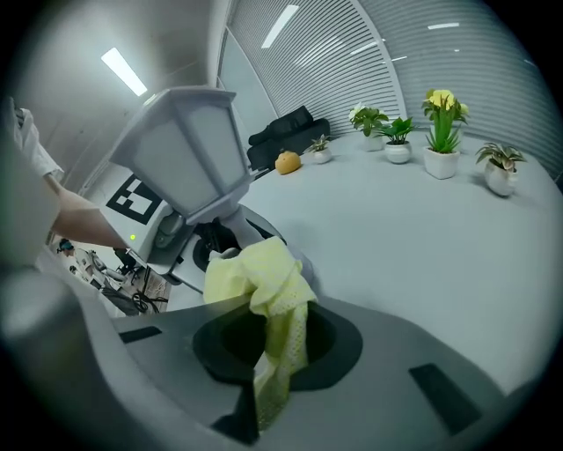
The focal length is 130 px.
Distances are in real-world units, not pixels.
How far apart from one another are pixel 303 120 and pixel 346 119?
300 mm

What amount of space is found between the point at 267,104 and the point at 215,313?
5.749 ft

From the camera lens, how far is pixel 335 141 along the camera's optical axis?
0.681m

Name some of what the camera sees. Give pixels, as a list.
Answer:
- yellow cloth (265, 281)

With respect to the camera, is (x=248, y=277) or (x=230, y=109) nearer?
(x=230, y=109)

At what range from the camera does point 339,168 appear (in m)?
0.325

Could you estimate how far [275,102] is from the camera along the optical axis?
41.56 inches

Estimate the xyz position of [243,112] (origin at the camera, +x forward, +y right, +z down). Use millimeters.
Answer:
(1707, -579, -1788)

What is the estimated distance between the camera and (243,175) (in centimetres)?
8.2

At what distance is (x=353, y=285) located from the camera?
0.355ft

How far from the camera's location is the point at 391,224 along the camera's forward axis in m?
0.136

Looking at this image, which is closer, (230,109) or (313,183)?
(230,109)

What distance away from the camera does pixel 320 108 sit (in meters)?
0.745

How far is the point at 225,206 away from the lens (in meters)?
0.072

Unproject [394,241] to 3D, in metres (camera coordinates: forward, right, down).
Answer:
(0.119, 0.126, 0.019)

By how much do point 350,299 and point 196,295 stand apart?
0.214 m

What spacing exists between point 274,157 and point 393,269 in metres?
1.187

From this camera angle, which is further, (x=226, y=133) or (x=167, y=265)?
(x=167, y=265)
